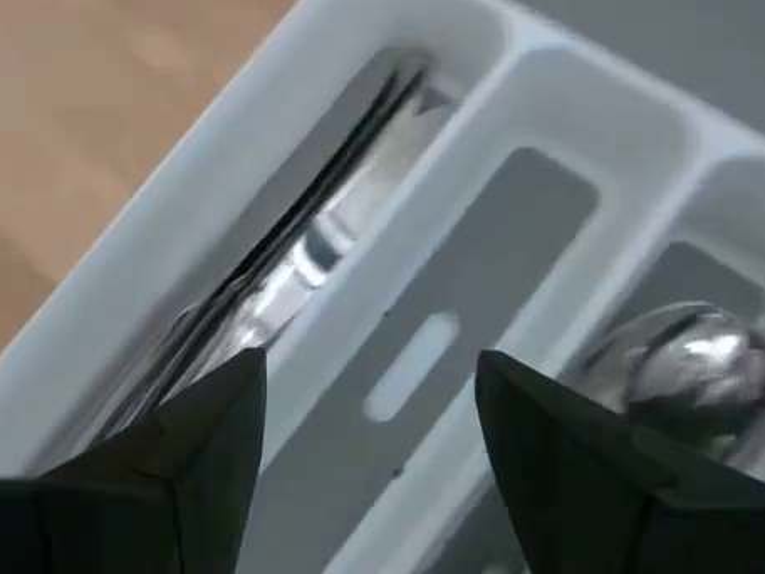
**To keep the spoon at (681, 356) from colliding with the knives at (287, 272), which sideways direction in the image should it not be moved, right or left?
1. left
2. right**
1

**Hooking the spoon at (681, 356) and towing it leftward across the picture would take it which way, away from the centre or toward the centre?
1. away from the centre
2. toward the centre**
2

